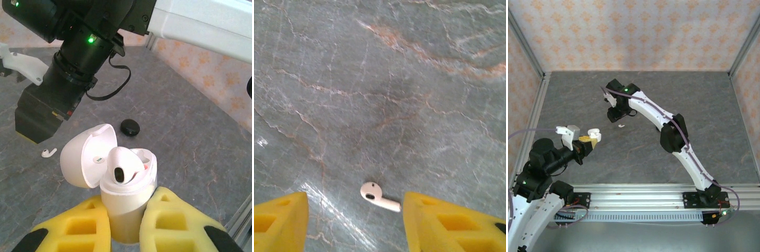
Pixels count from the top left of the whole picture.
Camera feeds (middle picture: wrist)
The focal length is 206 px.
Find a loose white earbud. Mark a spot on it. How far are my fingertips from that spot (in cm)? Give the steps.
Where the fingertips would meet: at (355, 201), depth ≈ 9.3 cm
Loose white earbud: at (380, 198), depth ≈ 14.8 cm
Ahead = object depth − fingertip depth = 14.8 − 9.3 = 5.5 cm
Right of the fingertips ≈ 1.8 cm
Down from the fingertips ≈ 1.9 cm
Distance = √(ahead² + right² + down²) = √(5.5² + 1.8² + 1.9²) = 6.1 cm
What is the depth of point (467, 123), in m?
0.14
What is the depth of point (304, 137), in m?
0.16
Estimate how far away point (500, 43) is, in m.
0.13
